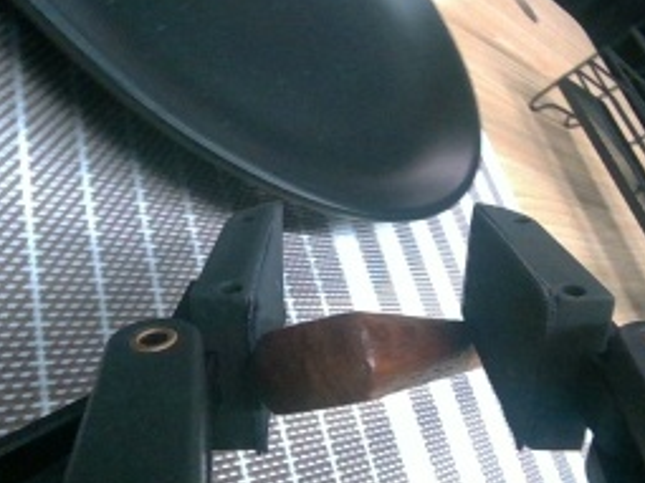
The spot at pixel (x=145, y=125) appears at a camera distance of 144 mm.
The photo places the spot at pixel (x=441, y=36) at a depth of 253 mm.
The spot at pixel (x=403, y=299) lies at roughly 184 mm from the camera.
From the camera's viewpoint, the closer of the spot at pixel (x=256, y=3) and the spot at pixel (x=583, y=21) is the spot at pixel (x=256, y=3).
